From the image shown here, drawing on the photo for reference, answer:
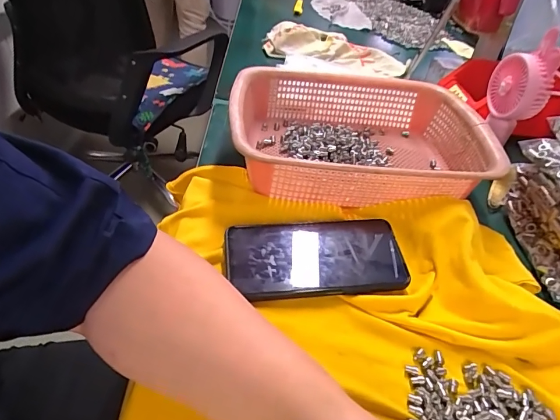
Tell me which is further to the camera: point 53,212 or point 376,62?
point 376,62

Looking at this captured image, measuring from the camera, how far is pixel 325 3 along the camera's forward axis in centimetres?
110.9

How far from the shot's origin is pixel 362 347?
0.317 meters

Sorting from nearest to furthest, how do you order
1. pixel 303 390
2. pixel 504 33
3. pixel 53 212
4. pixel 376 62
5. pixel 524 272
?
pixel 303 390
pixel 53 212
pixel 524 272
pixel 504 33
pixel 376 62

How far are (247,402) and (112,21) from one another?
961mm

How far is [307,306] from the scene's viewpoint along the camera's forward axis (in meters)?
0.338

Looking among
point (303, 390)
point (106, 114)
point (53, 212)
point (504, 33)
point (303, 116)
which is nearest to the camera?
point (303, 390)

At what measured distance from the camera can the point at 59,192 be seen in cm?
24.2

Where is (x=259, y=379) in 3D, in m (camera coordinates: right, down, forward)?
(-0.011, 0.092, 0.213)

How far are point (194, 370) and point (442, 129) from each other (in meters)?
0.444

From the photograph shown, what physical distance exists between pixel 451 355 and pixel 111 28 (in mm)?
993

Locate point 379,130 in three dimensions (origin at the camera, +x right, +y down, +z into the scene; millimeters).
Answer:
(141, -113, 555)

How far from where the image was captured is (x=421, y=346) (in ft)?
1.052

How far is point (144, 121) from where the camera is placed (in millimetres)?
1082

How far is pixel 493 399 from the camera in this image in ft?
0.948

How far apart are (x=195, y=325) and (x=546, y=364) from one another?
28.9 centimetres

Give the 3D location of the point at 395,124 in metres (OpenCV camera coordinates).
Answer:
(0.167, -0.124, 0.566)

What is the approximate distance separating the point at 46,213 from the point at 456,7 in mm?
669

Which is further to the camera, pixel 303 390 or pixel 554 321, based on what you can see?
pixel 554 321

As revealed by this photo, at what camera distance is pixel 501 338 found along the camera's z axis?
0.324 metres

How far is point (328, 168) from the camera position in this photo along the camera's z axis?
36.9cm

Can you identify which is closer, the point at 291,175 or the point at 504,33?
the point at 291,175

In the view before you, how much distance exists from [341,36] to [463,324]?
0.685 metres
